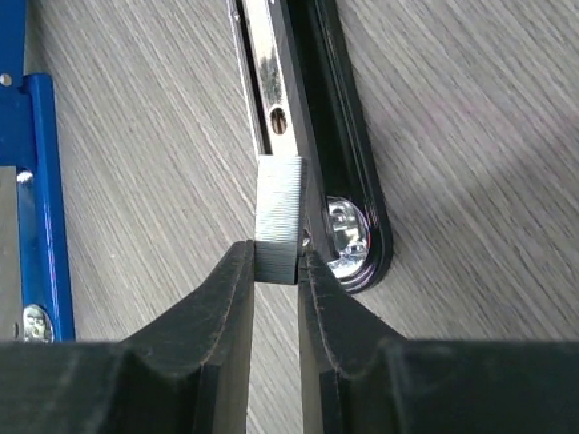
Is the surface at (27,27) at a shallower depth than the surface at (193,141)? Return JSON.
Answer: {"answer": false}
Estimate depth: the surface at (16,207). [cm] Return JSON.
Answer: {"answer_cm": 25.2}
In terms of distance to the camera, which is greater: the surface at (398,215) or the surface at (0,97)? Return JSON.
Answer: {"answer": "surface at (0,97)"}
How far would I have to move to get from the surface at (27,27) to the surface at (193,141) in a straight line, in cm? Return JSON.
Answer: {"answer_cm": 12.8}
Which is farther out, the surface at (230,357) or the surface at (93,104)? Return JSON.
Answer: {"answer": "surface at (93,104)"}
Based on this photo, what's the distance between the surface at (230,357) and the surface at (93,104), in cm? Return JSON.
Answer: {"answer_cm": 19.9}
